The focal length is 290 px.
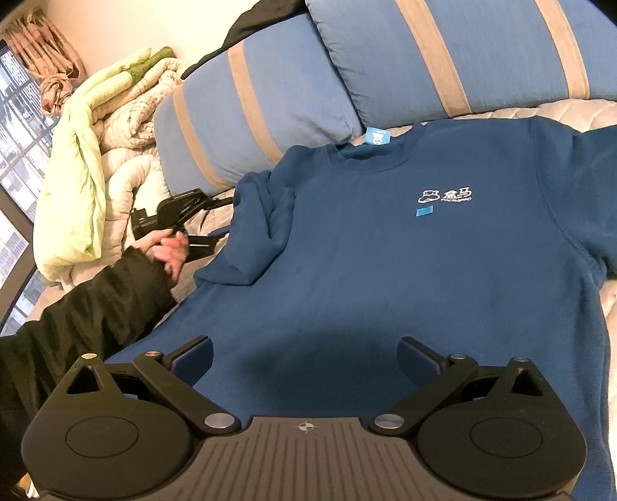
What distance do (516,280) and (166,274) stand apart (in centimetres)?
40.1

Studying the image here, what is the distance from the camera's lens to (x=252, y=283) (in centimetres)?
34.6

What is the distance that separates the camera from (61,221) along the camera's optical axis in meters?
0.497

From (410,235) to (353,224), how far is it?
77 mm

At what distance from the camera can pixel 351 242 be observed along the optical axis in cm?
30.3

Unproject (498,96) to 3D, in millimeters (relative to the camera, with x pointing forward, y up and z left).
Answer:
(295, 254, -278)

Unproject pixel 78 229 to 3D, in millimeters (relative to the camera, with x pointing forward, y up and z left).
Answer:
(516, 94, 538)

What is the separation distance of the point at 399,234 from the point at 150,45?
4.134ft

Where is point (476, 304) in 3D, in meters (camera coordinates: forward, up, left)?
(0.178, -0.024, -0.118)

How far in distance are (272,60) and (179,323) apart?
0.499 meters

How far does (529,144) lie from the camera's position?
0.223m

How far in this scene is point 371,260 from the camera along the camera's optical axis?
0.270 meters

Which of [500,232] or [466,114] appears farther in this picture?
[466,114]

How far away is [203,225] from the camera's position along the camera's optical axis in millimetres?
683

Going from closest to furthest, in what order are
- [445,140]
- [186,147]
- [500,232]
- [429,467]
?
[429,467]
[500,232]
[445,140]
[186,147]

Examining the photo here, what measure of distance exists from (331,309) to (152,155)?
29.20 inches

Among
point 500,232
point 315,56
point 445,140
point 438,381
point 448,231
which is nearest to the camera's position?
point 438,381

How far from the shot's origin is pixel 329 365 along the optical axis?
0.213 m

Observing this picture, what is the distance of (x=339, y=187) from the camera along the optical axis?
0.389 meters

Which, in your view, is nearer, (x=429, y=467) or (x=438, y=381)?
(x=429, y=467)

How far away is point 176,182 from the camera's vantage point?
71.7 centimetres

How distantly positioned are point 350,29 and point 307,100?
161mm
